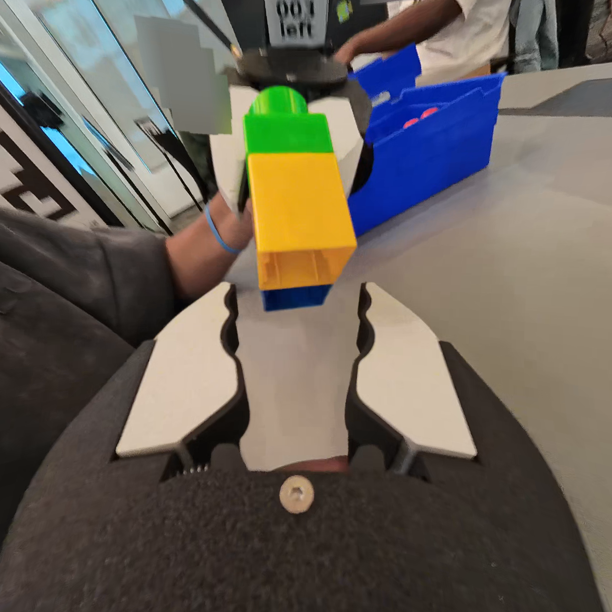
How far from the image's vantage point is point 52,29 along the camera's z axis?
3.397 m

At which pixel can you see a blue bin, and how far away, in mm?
[429,165], 358 mm

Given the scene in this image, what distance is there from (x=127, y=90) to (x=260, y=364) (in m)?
5.442

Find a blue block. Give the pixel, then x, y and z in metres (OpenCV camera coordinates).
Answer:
[295, 298], at (-0.005, -0.004, 0.126)

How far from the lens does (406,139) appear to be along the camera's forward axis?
1.073 ft

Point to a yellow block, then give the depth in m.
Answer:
[299, 204], 0.087 m

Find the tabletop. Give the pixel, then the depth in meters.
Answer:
(504, 296), 0.231 meters

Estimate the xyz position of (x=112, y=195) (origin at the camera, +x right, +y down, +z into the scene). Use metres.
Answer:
(-2.583, -1.473, 3.576)

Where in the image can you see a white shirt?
(465, 27)

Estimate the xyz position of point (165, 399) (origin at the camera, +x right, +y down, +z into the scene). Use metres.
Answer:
(-0.036, 0.024, 0.070)

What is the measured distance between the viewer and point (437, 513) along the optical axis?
1.88 inches

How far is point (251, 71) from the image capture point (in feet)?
0.544

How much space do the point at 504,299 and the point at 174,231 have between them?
4.502m

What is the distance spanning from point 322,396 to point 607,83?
0.641 m

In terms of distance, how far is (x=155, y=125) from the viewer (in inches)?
96.77

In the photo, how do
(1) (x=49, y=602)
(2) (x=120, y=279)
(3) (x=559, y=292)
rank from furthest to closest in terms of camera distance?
(2) (x=120, y=279), (3) (x=559, y=292), (1) (x=49, y=602)

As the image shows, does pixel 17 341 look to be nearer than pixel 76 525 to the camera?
No

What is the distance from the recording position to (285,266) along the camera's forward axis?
0.089 meters

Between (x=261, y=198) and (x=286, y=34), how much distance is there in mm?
178

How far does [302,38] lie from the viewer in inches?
7.30

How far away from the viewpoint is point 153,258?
1.216 ft

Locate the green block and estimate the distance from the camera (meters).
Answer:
(287, 133), 0.095 meters

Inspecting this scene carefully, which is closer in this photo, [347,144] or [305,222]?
[305,222]
